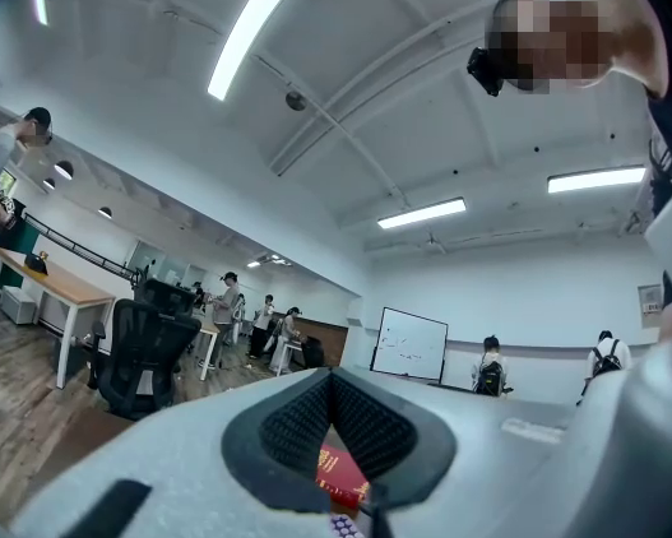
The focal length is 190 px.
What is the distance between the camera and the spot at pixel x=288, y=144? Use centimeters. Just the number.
241.2
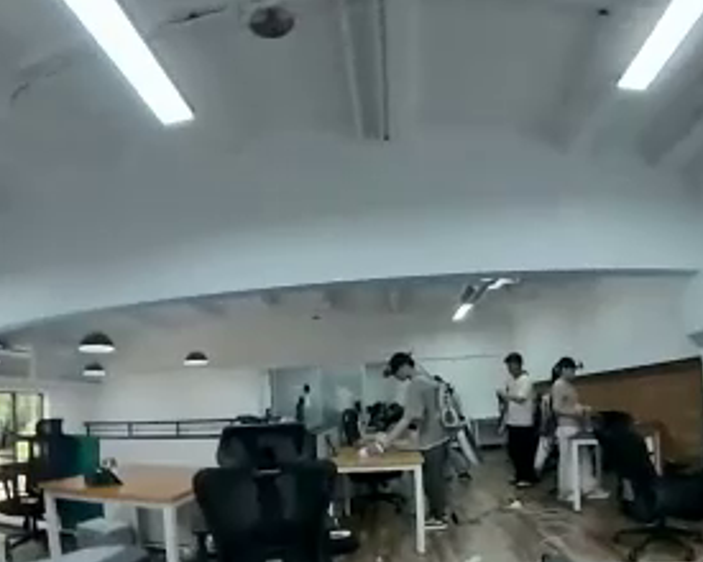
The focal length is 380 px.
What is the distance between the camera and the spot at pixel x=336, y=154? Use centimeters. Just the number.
335.8
